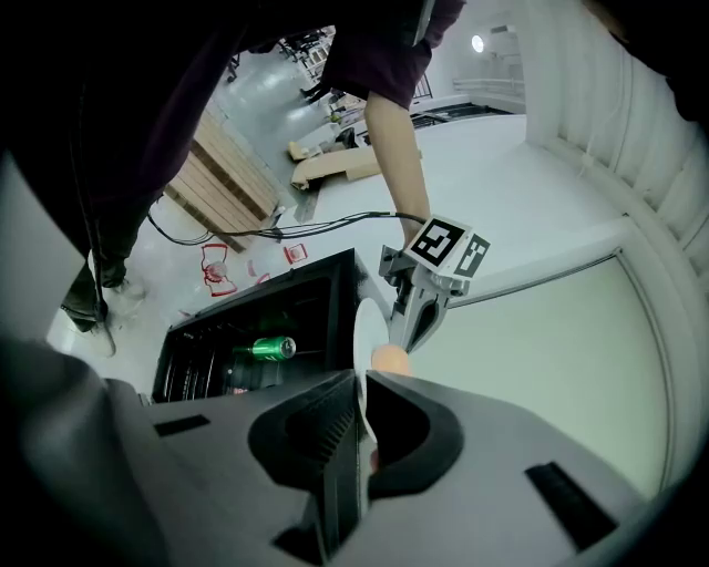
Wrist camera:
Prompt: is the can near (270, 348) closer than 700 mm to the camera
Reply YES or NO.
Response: YES

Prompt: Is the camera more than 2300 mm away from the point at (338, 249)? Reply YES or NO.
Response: NO

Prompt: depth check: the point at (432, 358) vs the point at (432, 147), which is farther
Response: the point at (432, 147)

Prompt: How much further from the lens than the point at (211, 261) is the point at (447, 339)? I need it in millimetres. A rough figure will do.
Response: 207 mm

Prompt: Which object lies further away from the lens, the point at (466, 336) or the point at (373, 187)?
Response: the point at (373, 187)

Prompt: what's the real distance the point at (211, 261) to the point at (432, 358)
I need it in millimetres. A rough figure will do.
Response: 987 mm

